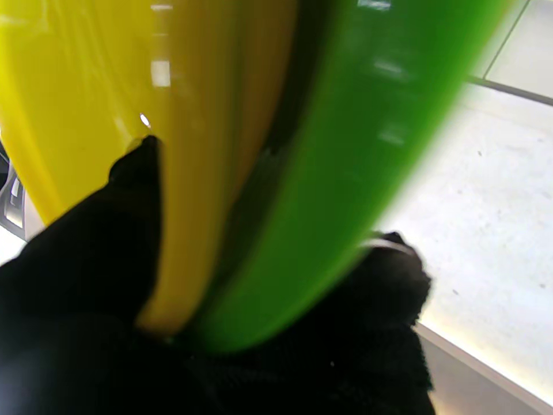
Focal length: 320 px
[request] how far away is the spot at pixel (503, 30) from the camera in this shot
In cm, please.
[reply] Looks like 41.5 centimetres.
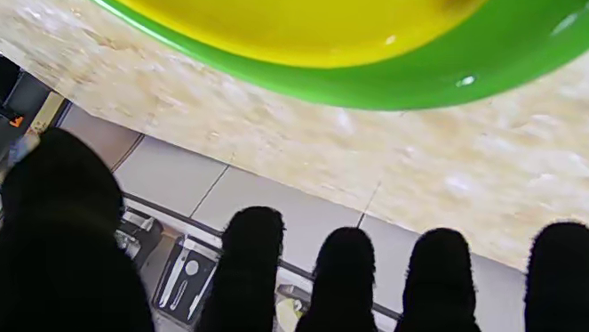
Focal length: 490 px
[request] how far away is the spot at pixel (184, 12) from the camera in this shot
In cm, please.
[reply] Looks like 13.8 centimetres.
